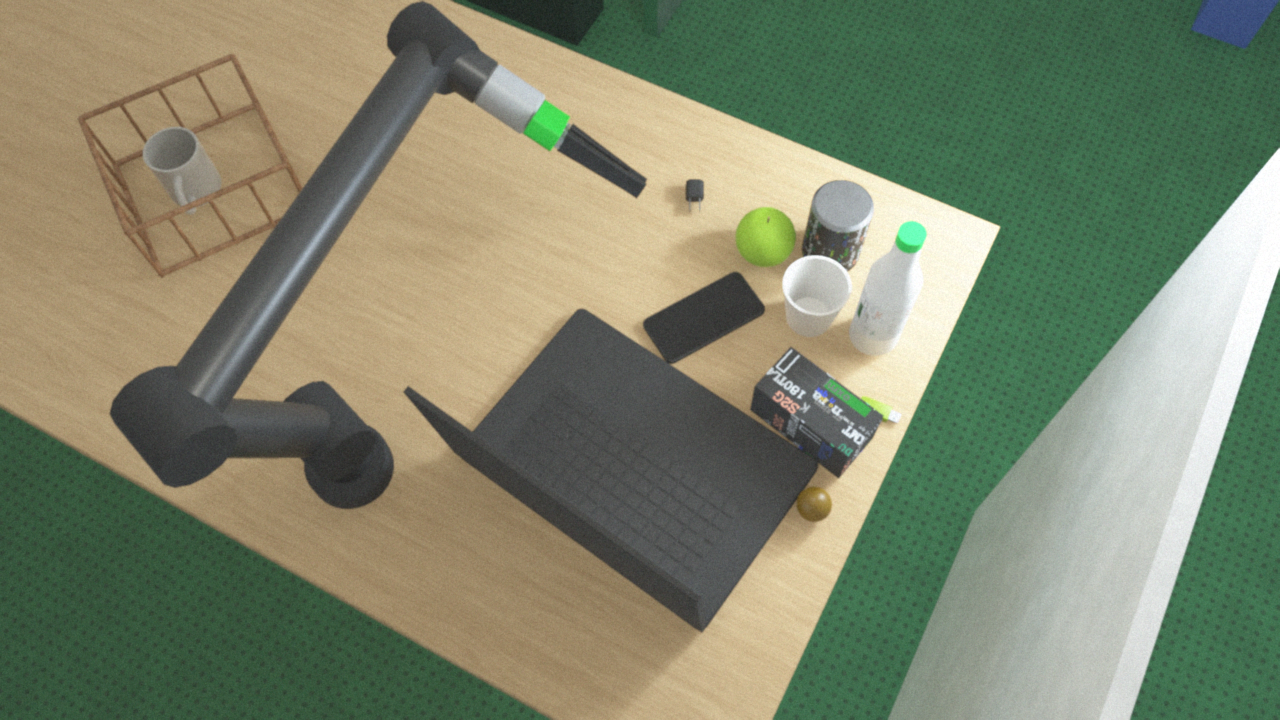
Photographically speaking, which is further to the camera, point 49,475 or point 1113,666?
point 49,475

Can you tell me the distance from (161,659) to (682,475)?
4.406ft

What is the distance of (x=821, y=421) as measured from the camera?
4.014 ft

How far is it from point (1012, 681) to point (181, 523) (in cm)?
167.5

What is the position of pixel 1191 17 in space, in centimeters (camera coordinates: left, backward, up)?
(-137.3, -273.4, 85.3)

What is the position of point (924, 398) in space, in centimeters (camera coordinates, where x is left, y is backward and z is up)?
(-59.6, -229.9, -8.1)

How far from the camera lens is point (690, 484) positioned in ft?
4.12

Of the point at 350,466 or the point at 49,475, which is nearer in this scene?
the point at 350,466

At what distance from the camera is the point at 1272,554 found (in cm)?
214.4

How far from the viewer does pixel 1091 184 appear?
2.52 m

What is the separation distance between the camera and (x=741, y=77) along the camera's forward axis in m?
2.67

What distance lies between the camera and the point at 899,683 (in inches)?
80.71

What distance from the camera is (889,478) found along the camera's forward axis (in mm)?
2224

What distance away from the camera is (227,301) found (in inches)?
40.32

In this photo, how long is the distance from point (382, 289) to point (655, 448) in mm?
409

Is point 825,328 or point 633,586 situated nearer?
point 633,586

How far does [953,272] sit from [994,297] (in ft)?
3.56

